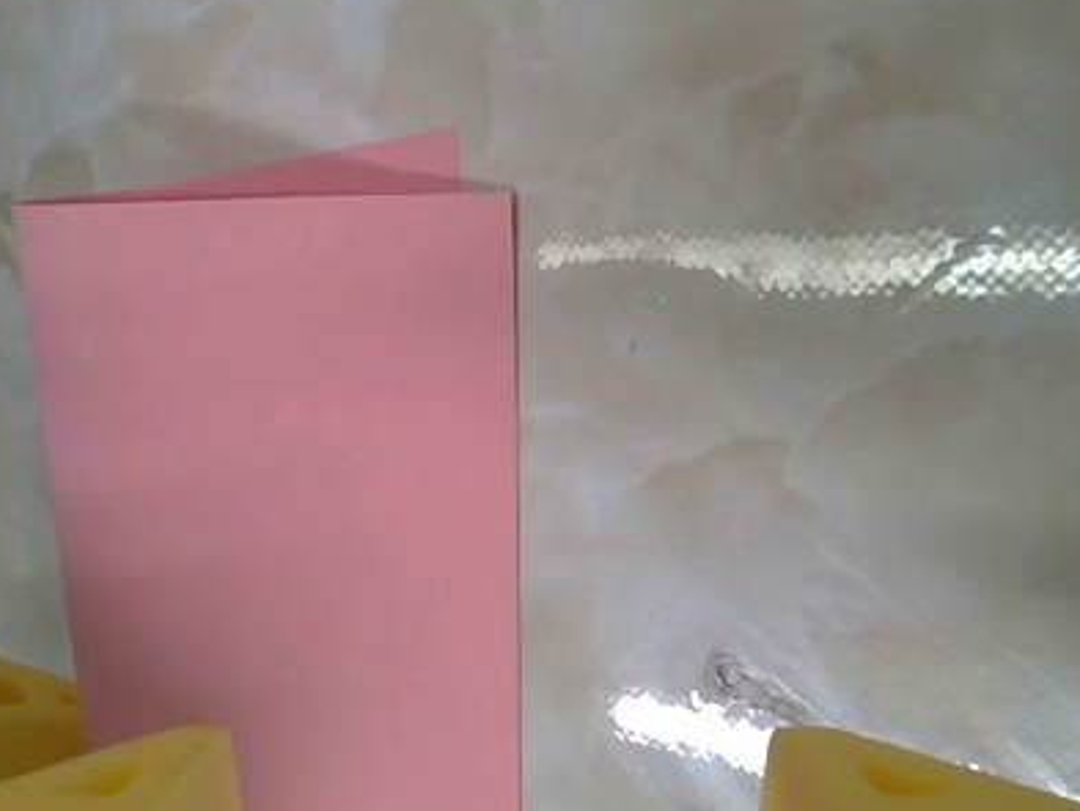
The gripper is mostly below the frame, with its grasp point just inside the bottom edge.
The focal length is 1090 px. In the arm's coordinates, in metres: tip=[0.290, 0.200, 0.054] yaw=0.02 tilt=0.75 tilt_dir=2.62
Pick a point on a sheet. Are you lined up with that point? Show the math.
Sheet: at (287, 498)
Where the gripper would land if lowered vertically: (741, 634)
Offset right in the picture ≈ -0.078 m
Offset up in the picture ≈ 0.008 m
Picture right, in the arm's axes = (cos(yaw), sin(yaw)) = (cos(0.02), sin(0.02)) = (1.000, 0.020)
Picture up, in the arm's axes = (-sin(yaw), cos(yaw)) = (-0.020, 1.000)
Move = offset right × picture right + offset up × picture up = -0.078 × (1.000, 0.020) + 0.008 × (-0.020, 1.000) = (-0.078, 0.006) m
New position = tip + move = (0.290, 0.200) + (-0.078, 0.006) = (0.212, 0.206) m
Length of the move = √((-0.078)² + 0.006²) = 0.078 m
Lined up (within 0.02 m)? 0.078 ≥ 0.02, so no
